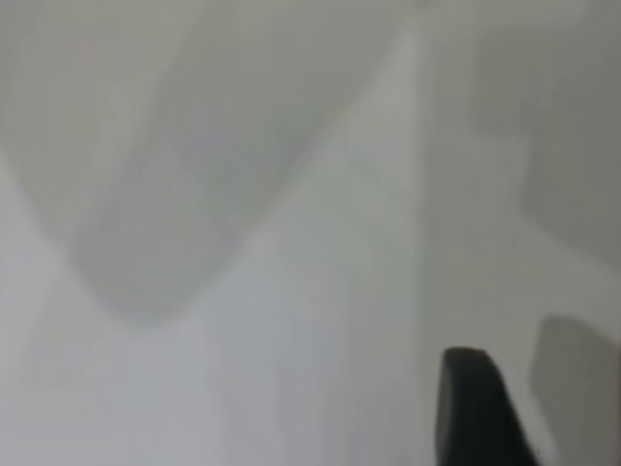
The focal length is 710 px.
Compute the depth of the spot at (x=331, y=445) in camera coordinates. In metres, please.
It's about 0.240 m away.
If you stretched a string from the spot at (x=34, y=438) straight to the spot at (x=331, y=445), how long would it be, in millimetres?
I'd say 159 mm.
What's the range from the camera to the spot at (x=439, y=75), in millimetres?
Approximately 221 mm.
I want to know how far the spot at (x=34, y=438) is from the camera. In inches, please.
The depth is 12.9 in.
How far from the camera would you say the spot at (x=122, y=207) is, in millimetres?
It's roughly 298 mm from the lens.
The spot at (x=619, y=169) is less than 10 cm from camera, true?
no
